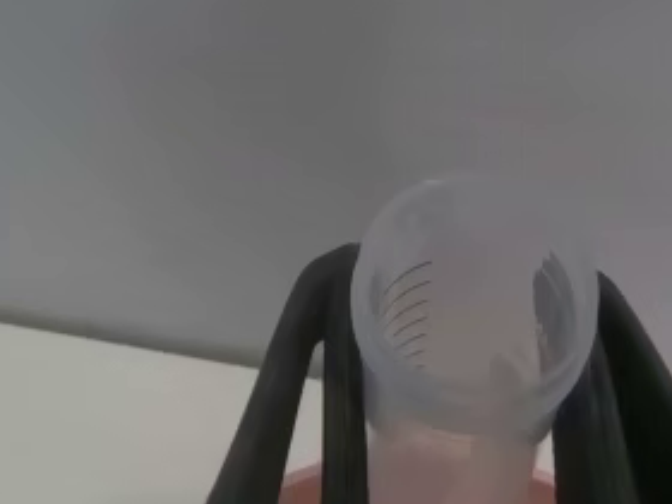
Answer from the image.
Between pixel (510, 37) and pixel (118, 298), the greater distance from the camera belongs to pixel (118, 298).
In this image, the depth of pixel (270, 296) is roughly 0.256 m.
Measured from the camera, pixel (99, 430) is 0.263 m away.
